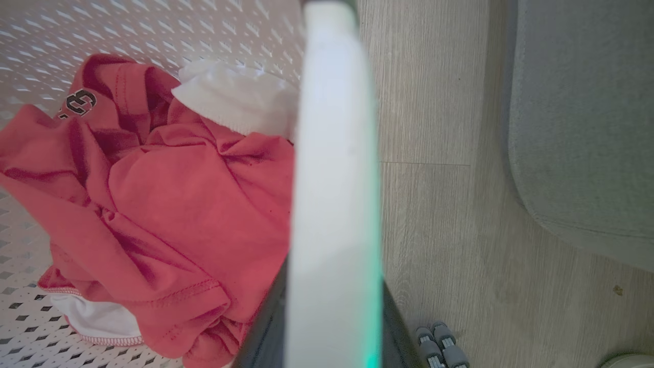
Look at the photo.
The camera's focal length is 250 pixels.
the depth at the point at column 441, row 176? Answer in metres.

That's 0.352 m.

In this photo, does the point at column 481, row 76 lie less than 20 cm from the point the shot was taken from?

nope

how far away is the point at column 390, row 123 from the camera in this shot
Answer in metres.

The point at column 390, row 123 sits about 0.365 m away.

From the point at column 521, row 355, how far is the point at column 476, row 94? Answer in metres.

0.392 m

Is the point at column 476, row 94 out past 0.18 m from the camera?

yep

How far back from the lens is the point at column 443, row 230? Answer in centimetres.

The depth is 34.9 cm.

